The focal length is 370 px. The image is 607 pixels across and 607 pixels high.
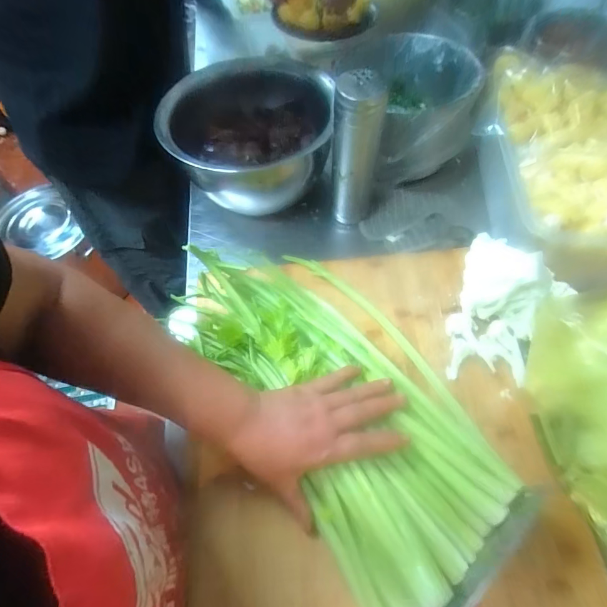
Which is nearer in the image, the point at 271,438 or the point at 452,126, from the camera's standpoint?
the point at 271,438

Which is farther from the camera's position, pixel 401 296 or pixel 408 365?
pixel 401 296

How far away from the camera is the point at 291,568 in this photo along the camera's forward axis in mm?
354

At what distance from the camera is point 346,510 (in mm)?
344

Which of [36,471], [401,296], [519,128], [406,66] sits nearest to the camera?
[36,471]

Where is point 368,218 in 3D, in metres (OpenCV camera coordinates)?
(0.104, -0.134, 0.590)

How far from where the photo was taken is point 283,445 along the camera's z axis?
333 mm

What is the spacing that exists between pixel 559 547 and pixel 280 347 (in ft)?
1.064

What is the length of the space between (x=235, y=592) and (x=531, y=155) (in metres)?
0.673

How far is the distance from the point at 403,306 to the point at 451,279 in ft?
0.251

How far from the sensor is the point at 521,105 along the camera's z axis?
0.531m

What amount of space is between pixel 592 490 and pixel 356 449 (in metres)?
0.209

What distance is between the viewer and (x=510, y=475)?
35.3cm

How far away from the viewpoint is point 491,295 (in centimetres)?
43.4

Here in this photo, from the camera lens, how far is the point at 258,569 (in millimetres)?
354

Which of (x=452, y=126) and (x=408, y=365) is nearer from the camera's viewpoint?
(x=408, y=365)

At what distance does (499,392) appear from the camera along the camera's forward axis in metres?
0.418

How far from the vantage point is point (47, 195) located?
1267 millimetres

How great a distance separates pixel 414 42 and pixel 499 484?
2.169 ft

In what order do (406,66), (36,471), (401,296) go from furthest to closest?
(406,66) → (401,296) → (36,471)

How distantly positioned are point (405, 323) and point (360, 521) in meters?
0.230

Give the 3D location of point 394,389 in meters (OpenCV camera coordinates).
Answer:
(0.095, 0.091, 0.390)

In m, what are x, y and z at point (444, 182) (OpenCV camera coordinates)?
(0.251, -0.214, 0.659)
